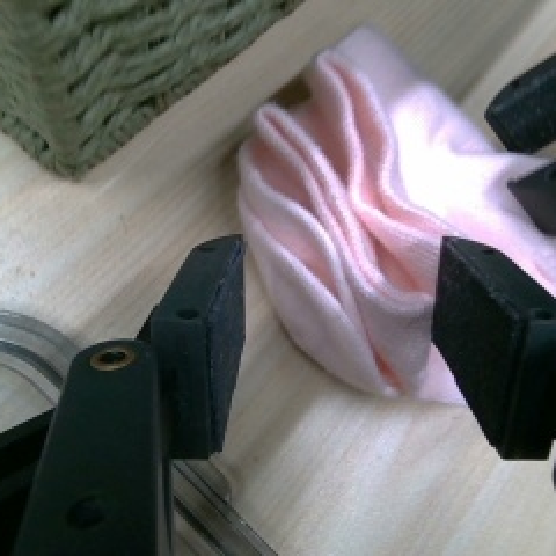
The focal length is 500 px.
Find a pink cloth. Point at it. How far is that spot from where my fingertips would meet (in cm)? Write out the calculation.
Where the fingertips would meet: at (353, 307), depth ≈ 11.2 cm
Pink cloth: at (374, 174), depth ≈ 10.7 cm
Ahead = object depth - fingertip depth = 10.7 - 11.2 = -0.5 cm
Right of the fingertips ≈ 0.4 cm
Down from the fingertips ≈ -2.8 cm
Distance = √(ahead² + right² + down²) = √((-0.5)² + 0.4² + (-2.8)²) = 2.9 cm
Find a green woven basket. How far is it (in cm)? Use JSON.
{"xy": [70, 68], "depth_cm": 9.5}
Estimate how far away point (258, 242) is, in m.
0.116
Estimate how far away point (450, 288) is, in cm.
9.7
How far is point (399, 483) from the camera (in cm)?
13.0
